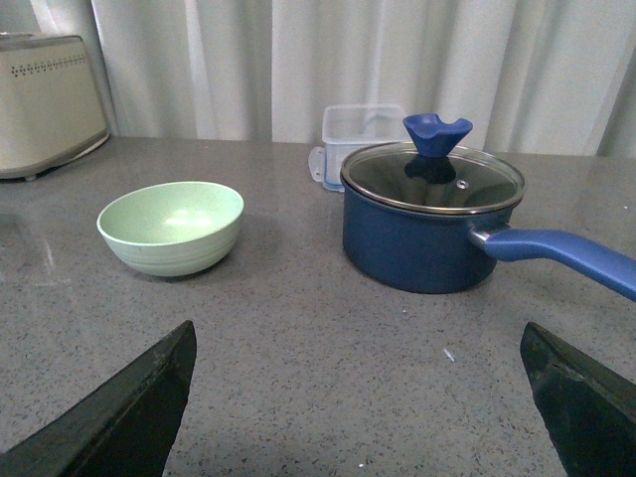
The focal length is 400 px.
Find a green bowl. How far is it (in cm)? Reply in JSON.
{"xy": [173, 229], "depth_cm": 43.5}
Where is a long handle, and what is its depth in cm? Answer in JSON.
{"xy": [608, 267], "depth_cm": 23.2}
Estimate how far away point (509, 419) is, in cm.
25.0
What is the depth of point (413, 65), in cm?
65.6
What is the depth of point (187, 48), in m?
0.69
